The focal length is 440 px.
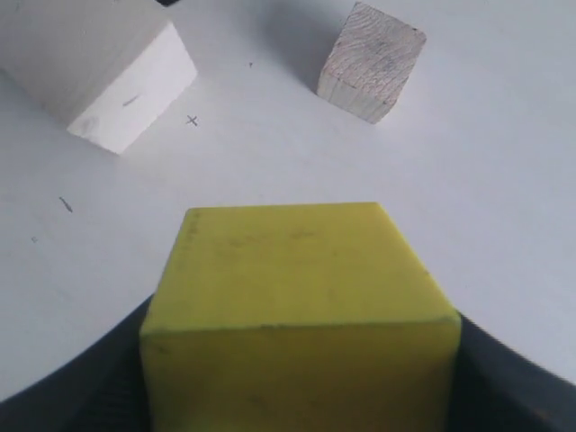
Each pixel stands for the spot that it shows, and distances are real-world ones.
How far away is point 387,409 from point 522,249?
0.967 feet

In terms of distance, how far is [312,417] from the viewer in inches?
2.81

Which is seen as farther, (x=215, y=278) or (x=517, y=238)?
(x=517, y=238)

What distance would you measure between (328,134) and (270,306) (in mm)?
251

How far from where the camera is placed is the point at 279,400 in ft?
0.224

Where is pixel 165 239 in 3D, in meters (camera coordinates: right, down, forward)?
(-0.086, 0.029, 0.315)

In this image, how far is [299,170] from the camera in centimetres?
32.0

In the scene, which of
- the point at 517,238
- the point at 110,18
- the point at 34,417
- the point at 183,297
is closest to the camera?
the point at 34,417

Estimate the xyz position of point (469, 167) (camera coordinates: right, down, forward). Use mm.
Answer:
(132, -22, 322)

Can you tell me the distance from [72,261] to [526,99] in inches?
13.61

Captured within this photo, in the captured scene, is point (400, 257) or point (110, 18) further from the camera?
point (110, 18)

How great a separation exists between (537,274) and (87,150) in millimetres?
331

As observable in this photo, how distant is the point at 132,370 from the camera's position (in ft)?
0.265

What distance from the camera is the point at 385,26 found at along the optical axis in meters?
0.279

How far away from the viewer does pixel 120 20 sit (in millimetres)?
243

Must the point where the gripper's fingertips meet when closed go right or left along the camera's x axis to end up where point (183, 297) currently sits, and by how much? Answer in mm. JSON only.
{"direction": "left", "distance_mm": 21}

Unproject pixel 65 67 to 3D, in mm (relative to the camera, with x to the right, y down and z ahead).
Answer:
(-118, -70, 240)

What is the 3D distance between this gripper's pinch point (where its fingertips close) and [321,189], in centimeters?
20.4

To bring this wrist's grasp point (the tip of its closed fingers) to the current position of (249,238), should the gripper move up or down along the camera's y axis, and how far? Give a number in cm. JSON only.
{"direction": "up", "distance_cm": 2.4}

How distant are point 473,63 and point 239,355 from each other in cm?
31.4

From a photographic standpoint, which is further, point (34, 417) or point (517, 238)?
point (517, 238)

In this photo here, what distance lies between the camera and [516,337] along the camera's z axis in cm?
31.3

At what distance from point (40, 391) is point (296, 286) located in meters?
0.046

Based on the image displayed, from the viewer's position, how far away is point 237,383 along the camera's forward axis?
73 millimetres

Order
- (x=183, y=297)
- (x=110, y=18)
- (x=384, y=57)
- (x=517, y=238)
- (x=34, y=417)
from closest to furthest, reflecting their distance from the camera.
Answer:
(x=34, y=417)
(x=183, y=297)
(x=110, y=18)
(x=384, y=57)
(x=517, y=238)

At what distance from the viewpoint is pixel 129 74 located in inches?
9.85

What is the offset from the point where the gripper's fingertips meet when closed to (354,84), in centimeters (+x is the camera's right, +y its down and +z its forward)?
(4.0, -10.4, 15.5)
